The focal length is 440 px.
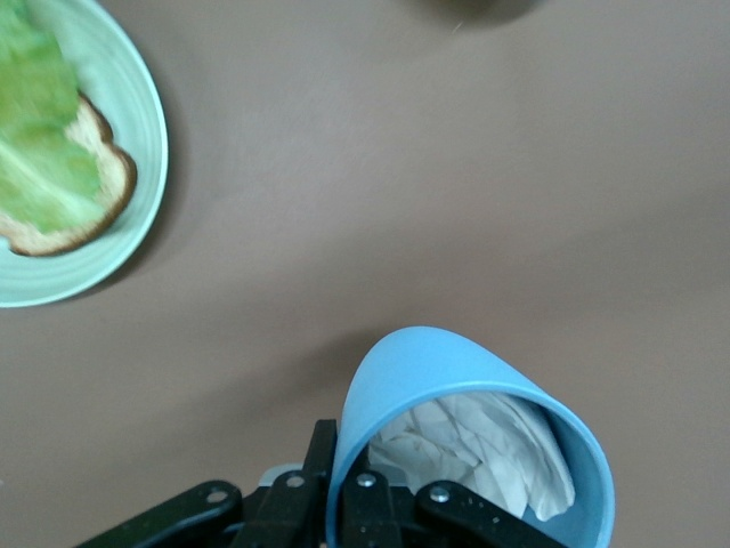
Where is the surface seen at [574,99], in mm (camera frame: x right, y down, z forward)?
(147, -128, 313)

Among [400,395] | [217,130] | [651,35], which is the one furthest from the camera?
[651,35]

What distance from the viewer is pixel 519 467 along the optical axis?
146 millimetres

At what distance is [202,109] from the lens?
0.29 metres

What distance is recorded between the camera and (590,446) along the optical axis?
0.12 meters

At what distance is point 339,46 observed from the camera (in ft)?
0.95

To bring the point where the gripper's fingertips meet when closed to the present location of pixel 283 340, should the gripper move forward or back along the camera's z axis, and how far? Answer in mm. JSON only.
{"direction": "forward", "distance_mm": 151}

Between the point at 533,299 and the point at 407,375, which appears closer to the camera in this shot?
the point at 407,375

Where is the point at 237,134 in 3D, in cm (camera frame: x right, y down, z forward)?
(-8.6, -9.6, 29.1)

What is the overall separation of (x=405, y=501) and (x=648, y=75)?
34.5cm

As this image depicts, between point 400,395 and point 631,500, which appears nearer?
point 400,395

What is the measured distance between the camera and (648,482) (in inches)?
14.55

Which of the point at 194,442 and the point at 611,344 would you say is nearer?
the point at 194,442

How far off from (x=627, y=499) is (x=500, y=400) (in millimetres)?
319

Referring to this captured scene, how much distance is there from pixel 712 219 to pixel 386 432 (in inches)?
13.16

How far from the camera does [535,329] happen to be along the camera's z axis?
0.34 metres

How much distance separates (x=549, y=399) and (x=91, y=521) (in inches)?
13.81

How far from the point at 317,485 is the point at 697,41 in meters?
0.39

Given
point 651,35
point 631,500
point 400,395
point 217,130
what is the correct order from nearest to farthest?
point 400,395 → point 217,130 → point 651,35 → point 631,500

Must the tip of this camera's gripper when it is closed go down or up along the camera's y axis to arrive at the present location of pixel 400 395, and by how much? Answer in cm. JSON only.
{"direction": "up", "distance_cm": 2.9}

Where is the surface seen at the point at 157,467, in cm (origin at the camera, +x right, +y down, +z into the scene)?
(-15.4, 13.7, 32.0)

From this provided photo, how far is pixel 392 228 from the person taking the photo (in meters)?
0.31

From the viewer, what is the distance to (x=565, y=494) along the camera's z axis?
13.7 cm

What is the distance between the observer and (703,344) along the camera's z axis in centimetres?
35.5

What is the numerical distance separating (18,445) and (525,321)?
0.37 meters

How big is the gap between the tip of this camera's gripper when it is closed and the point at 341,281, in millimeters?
162

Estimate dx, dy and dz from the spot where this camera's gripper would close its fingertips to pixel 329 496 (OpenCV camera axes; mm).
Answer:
(0, -3, -44)
